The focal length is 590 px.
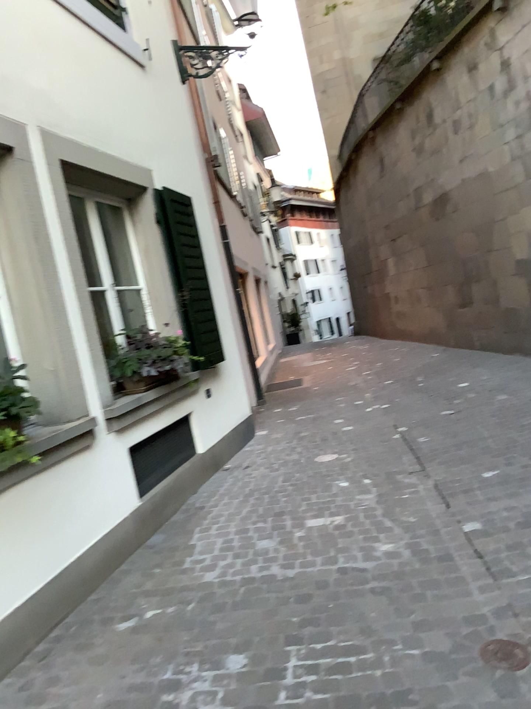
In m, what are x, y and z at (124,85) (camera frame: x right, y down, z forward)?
(-1.16, -2.16, 4.88)

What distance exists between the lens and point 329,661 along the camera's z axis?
222cm

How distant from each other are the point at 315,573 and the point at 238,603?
428 millimetres

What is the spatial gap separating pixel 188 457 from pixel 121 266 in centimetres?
160

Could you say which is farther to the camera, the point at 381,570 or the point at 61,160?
the point at 61,160

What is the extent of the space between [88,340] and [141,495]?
109 cm

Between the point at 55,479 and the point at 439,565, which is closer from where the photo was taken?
the point at 439,565

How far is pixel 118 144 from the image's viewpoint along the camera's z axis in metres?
4.52

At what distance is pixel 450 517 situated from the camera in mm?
3332

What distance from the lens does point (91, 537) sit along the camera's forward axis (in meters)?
3.28

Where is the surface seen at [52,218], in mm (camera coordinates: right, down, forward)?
(-1219, -736, 3395)

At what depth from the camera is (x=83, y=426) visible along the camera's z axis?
3340 millimetres

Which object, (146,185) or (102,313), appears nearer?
(102,313)

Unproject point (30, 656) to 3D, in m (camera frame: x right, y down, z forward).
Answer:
(-1.02, 1.35, 2.57)

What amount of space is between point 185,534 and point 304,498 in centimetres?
85

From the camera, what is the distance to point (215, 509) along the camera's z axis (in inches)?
160

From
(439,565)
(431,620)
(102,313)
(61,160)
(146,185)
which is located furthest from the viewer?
(146,185)

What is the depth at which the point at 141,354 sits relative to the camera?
13.7 feet

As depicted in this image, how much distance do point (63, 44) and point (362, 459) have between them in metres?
3.68

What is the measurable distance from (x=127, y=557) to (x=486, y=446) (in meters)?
2.68

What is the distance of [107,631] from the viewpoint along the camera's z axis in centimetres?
268

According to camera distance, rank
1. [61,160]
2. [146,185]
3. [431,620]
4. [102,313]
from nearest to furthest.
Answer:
[431,620] < [61,160] < [102,313] < [146,185]

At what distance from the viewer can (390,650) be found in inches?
88.0
